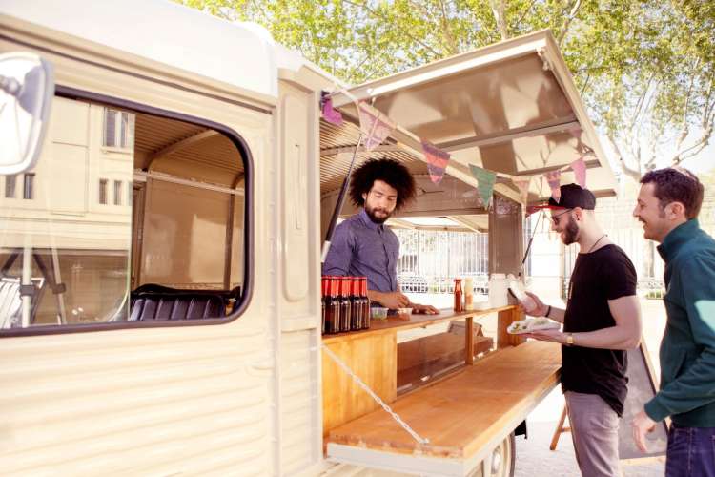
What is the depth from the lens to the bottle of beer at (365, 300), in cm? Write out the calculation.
Opposite edges: (363, 276), (365, 329)
Real size across the line of sight: about 27.6 cm
Apparent size = sqrt((365 - 363)^2 + (329 - 276)^2) = 53 px
Focal length: about 580 px
Distance = focal length * real size / apparent size = 580 * 27.6 / 53 = 302.0 cm
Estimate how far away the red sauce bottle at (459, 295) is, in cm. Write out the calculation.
Opposite edges: (458, 278), (458, 312)
Real size across the line of sight: about 27.2 cm
Apparent size = 312 - 278 = 34 px
Distance = focal length * real size / apparent size = 580 * 27.2 / 34 = 464.0 cm
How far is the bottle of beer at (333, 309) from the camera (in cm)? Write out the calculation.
Opposite edges: (332, 276), (332, 333)
Real size across the line of sight: about 27.6 cm
Apparent size = 333 - 276 = 57 px
Distance = focal length * real size / apparent size = 580 * 27.6 / 57 = 280.8 cm
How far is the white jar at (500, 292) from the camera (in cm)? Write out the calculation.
Opposite edges: (499, 273), (498, 307)
Real size across the line of sight: about 31.7 cm
Apparent size = sqrt((499 - 498)^2 + (307 - 273)^2) = 34 px
Distance = focal length * real size / apparent size = 580 * 31.7 / 34 = 540.8 cm
